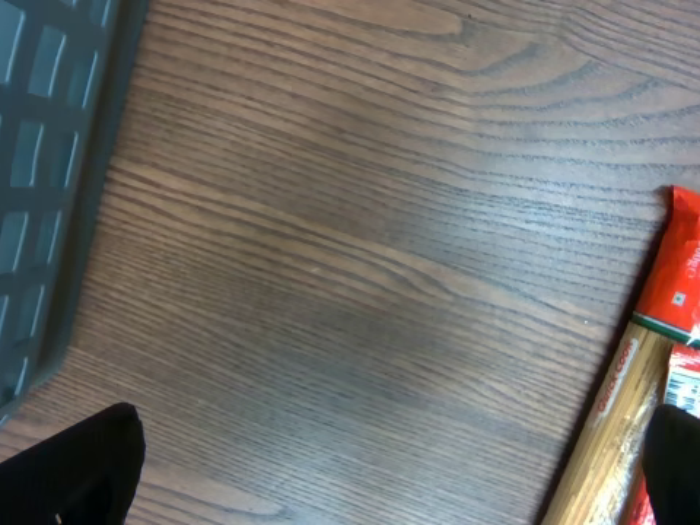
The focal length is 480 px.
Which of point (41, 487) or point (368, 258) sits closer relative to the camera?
point (41, 487)

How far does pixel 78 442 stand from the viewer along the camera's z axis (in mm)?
78

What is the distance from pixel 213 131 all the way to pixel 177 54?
0.044 metres

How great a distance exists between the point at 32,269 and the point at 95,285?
0.195ft

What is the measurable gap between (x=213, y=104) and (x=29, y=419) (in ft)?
0.690

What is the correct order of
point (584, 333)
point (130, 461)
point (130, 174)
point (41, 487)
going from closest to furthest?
point (41, 487) → point (130, 461) → point (584, 333) → point (130, 174)

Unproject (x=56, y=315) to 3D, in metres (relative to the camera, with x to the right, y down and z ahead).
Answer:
(-0.152, 0.028, 0.258)

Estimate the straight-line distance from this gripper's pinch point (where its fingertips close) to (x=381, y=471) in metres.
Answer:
0.186

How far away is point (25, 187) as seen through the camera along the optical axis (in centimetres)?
19.6

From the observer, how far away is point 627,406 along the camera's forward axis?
8.49 inches

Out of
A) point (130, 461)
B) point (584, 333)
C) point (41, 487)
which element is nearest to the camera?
point (41, 487)

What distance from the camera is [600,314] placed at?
0.238 m

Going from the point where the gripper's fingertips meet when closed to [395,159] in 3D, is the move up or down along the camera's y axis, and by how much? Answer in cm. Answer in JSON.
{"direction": "up", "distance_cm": 8.7}

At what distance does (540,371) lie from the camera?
0.245 metres

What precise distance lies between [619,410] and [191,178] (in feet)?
0.812

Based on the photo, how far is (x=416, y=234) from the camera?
247 mm

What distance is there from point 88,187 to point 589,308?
0.269m

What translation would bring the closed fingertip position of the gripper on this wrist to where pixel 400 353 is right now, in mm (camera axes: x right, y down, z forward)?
(21, 15, 159)

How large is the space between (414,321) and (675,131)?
0.164 metres

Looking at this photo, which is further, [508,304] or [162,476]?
[162,476]

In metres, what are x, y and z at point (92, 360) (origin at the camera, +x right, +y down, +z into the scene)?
(-0.145, 0.056, 0.278)

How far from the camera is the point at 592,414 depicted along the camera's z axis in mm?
231

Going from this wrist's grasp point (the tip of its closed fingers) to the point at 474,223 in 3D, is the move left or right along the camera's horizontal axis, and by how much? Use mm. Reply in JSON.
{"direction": "right", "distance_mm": 58}

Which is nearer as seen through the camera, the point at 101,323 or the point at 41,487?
the point at 41,487

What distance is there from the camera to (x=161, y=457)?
27.9 cm

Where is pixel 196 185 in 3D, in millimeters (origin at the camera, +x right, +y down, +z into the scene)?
(-81, -41, 260)

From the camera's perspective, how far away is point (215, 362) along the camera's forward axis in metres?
0.269
